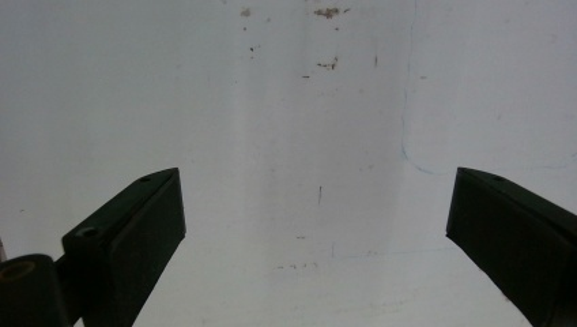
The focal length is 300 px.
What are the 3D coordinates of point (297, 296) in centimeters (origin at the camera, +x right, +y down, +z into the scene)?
(0.8, 11.5, 25.6)

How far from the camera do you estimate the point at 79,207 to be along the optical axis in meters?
0.214

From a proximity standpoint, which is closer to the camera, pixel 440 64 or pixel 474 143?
pixel 440 64

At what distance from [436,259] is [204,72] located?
247 millimetres

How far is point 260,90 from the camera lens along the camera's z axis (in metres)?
0.206

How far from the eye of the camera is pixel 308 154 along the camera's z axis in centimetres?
22.2

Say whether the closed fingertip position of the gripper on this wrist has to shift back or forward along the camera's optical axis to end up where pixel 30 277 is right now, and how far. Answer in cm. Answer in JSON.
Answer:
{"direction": "back", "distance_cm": 6.0}

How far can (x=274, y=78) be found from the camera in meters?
0.205

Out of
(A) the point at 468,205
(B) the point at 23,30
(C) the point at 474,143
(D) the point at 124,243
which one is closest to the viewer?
(D) the point at 124,243

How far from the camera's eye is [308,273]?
25.1cm

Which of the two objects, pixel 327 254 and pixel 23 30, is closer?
pixel 23 30

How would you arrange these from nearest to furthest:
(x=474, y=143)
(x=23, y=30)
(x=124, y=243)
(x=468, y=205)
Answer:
(x=124, y=243), (x=468, y=205), (x=23, y=30), (x=474, y=143)

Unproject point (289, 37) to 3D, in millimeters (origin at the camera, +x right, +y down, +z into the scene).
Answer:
(1, -84, 198)

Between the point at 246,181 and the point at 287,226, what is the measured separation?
0.050 metres

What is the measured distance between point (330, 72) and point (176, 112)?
0.362ft

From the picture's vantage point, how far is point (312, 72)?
20.6cm

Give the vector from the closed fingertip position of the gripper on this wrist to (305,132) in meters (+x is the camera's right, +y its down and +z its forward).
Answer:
(0.004, -0.029, 0.105)

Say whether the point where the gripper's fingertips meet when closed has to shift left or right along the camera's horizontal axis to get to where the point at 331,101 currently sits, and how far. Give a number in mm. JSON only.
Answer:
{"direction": "right", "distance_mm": 22}

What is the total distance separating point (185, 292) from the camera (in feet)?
0.796

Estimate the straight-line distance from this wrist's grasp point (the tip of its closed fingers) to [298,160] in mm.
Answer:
111

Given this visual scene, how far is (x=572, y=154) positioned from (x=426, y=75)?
6.06 inches

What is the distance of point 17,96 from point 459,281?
14.83 inches

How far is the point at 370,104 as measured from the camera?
0.714ft

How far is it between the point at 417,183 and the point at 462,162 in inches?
1.59

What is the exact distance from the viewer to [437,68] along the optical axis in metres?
0.216

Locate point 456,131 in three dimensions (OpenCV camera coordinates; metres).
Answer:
(0.133, -0.025, 0.232)

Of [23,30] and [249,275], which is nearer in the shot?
[23,30]
